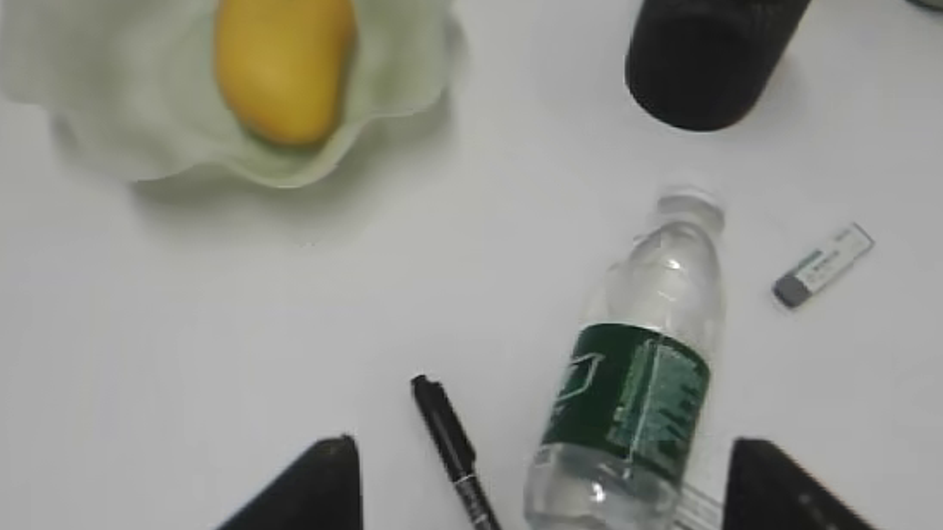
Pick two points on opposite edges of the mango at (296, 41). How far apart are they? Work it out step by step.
Physical size ≈ 6.2 cm
Opposite edges: (216, 26), (349, 52)
Apparent size = sqrt((349 - 216)^2 + (52 - 26)^2) = 136 px
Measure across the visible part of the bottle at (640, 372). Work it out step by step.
Physical size ≈ 5.5 cm
Opposite edges: (573, 350), (704, 394)
Apparent size = sqrt((704 - 573)^2 + (394 - 350)^2) = 138 px
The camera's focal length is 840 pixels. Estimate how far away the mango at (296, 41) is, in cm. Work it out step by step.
Depth = focal length * physical size / apparent size = 840 * 6.2 / 136 = 38.3 cm
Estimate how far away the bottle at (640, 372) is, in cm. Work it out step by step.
Depth = focal length * physical size / apparent size = 840 * 5.5 / 138 = 33.5 cm
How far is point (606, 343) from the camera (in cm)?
34.2
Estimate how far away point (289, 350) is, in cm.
38.4
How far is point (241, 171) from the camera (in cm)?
38.8
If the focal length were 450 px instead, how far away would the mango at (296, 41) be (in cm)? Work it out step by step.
Depth = focal length * physical size / apparent size = 450 * 6.2 / 136 = 20.5 cm
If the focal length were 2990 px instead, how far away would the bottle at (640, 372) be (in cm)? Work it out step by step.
Depth = focal length * physical size / apparent size = 2990 * 5.5 / 138 = 119.2 cm
